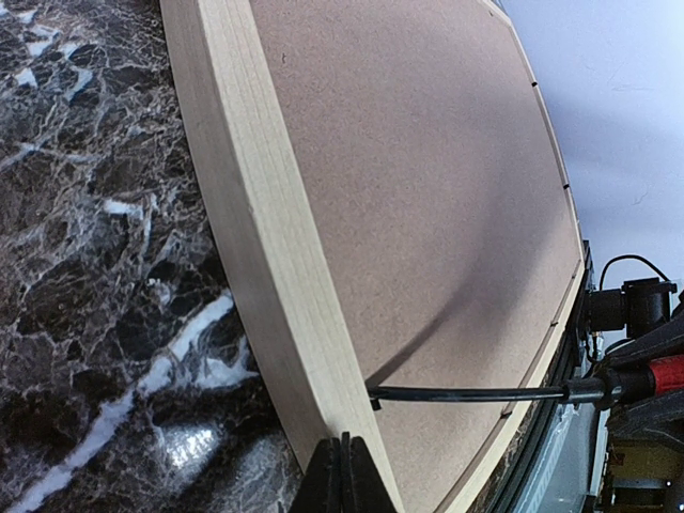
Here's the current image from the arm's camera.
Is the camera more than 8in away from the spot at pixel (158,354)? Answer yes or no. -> No.
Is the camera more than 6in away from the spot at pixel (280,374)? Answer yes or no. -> No.
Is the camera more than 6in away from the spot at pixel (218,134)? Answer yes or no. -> No.
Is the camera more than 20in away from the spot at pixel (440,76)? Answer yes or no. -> No.
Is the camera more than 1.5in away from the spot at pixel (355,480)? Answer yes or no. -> Yes.
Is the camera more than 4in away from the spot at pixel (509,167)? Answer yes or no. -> Yes.
